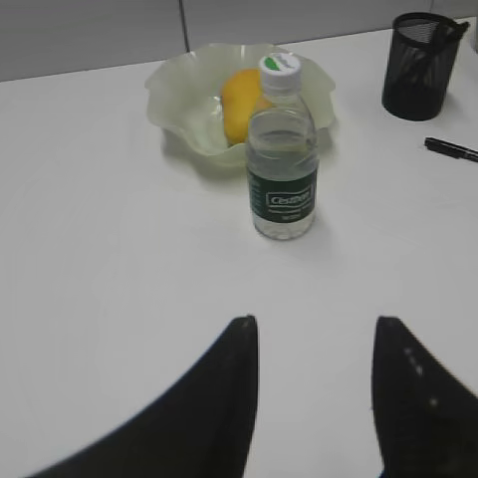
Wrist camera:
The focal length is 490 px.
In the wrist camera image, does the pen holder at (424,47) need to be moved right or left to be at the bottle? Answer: Left.
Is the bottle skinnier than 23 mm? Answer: Nope.
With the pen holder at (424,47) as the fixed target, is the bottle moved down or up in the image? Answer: Up.
